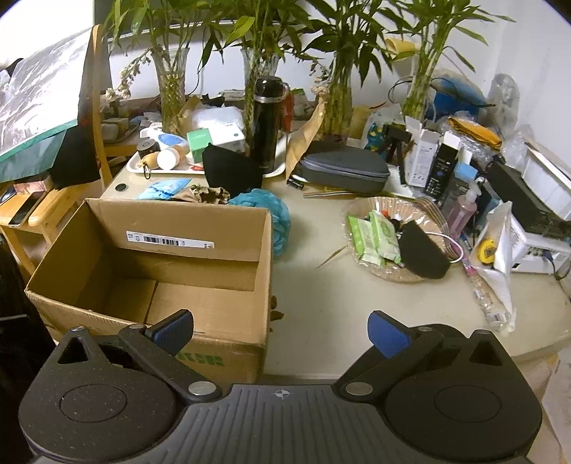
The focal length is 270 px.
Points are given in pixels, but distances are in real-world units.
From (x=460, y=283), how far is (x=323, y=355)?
33.9cm

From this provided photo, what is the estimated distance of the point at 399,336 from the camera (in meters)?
0.097

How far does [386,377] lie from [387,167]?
599 millimetres

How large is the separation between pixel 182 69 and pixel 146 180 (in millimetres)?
343

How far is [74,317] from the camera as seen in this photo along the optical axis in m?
0.192

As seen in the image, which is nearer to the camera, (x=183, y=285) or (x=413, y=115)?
(x=183, y=285)

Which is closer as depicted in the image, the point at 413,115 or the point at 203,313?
the point at 203,313

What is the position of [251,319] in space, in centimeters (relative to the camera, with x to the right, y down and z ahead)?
(-4.6, 10.5, 38.1)

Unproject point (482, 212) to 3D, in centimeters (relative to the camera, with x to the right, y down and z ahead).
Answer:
(48.6, -8.7, 51.4)

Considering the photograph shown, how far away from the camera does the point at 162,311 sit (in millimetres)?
372

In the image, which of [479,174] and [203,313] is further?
[479,174]

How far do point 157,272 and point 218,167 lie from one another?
24.3cm

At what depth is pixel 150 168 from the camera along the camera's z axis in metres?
0.601

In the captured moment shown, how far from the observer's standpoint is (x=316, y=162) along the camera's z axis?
1.884 ft

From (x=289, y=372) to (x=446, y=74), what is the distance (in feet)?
4.128

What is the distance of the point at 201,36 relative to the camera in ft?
2.953

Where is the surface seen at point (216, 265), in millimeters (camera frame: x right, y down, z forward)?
(-92, 24, 369)

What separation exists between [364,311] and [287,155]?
1.392 ft

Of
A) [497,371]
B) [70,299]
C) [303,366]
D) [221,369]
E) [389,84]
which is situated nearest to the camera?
[497,371]

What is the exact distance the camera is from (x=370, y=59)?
1.865 feet

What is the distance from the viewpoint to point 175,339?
0.104 metres

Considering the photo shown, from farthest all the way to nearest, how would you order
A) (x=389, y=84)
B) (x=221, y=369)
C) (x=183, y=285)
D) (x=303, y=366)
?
(x=389, y=84) > (x=183, y=285) > (x=303, y=366) > (x=221, y=369)

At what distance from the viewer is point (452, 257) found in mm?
472
